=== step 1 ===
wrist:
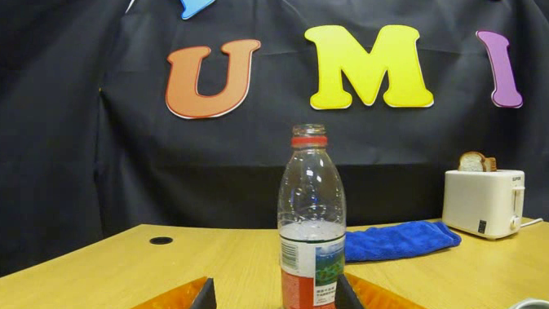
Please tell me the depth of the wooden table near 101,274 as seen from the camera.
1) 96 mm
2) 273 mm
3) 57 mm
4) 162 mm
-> 2
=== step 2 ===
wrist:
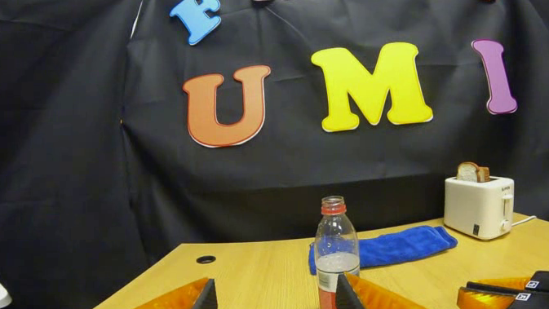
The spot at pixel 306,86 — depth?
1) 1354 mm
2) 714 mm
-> 2
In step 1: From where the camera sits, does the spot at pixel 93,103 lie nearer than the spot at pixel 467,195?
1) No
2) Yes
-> 1
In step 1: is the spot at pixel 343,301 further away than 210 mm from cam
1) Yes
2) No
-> 2
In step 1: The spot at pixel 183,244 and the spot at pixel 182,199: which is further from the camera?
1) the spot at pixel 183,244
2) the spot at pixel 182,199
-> 2
